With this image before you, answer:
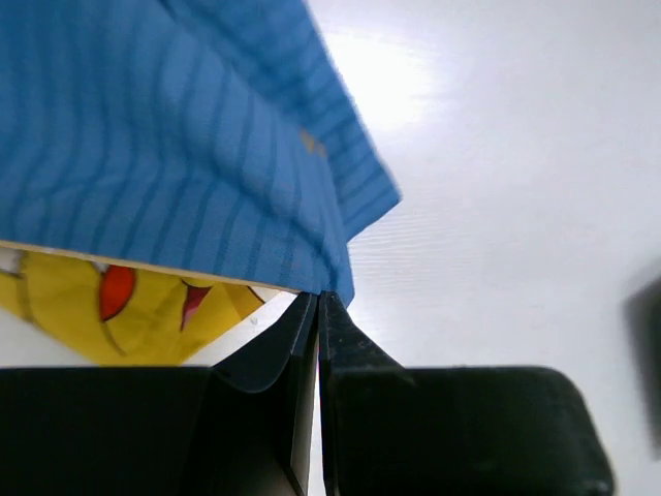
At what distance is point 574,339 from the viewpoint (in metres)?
0.330

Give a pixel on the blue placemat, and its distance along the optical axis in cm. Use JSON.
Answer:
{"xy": [186, 155], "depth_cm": 17.8}

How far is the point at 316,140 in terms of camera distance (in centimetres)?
21.3

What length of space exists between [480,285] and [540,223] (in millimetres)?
64

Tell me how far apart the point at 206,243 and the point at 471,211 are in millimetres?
177

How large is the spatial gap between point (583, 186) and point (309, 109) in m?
0.218

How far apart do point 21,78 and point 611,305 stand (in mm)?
418

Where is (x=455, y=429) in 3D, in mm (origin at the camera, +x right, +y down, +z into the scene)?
(9, 14, 31)

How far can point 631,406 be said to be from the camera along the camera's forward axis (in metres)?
0.381

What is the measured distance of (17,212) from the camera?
0.169 m

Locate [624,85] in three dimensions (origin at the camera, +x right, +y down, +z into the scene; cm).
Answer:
(21.1, -12.2, 29.0)

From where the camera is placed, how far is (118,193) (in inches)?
6.98

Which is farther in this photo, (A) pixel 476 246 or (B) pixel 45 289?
(A) pixel 476 246

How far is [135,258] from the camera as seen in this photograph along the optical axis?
0.563 ft

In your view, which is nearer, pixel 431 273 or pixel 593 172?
pixel 431 273

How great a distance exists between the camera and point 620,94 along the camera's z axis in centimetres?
29.1

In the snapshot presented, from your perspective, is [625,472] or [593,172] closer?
[593,172]

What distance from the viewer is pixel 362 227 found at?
24.0 cm
